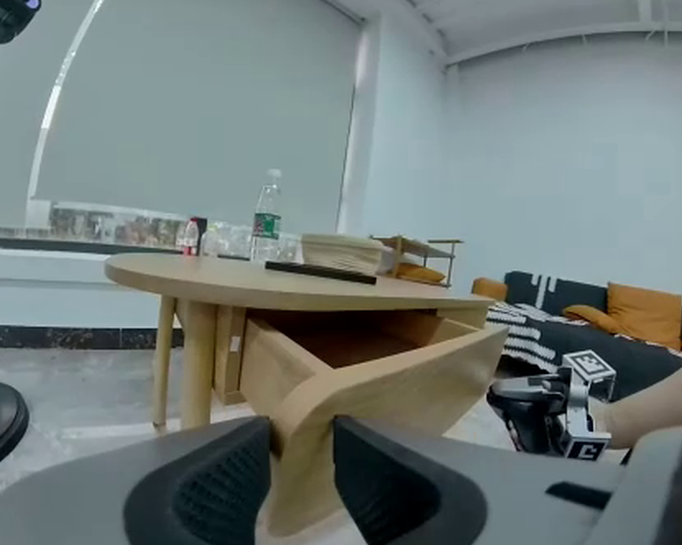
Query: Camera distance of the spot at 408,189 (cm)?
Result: 205.3cm, roughly.
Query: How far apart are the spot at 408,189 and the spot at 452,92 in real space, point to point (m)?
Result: ~1.542m
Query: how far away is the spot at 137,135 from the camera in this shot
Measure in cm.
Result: Maybe 92.5cm.
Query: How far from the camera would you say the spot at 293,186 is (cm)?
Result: 158.7cm or so.
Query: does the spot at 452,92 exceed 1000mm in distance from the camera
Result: yes
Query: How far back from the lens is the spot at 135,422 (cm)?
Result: 51.0cm from the camera.
